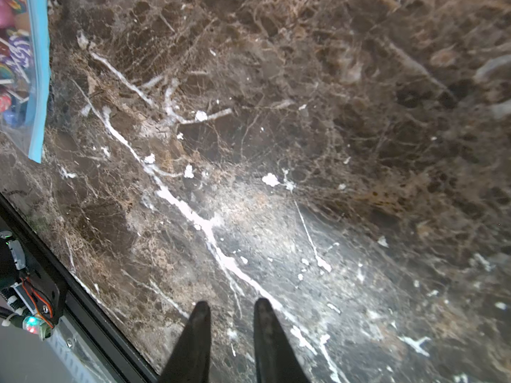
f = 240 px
Query: Is the target, the marble seen at column 308, row 136, left or right of where the fingers are?
Result: right
Query: How far must you still advance to be level with the marble seen at column 308, row 136? Give it in centimeters. Just the number.
Result: 6.8
Query: Relative to the claw's center line in the wrist camera, how far up or down is the marble seen at column 308, row 136? Give it in centimeters.
Result: 4.8 up
